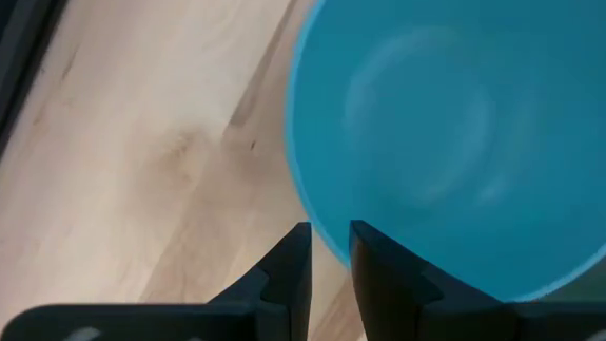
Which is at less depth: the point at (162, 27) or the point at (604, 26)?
the point at (604, 26)
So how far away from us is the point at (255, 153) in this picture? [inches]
7.4 inches
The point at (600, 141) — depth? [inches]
6.1 inches
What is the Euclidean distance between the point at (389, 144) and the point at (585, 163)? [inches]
3.5 inches
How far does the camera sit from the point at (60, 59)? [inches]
6.7 inches
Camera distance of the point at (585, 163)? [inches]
6.3 inches
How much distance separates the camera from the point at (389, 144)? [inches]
7.3 inches
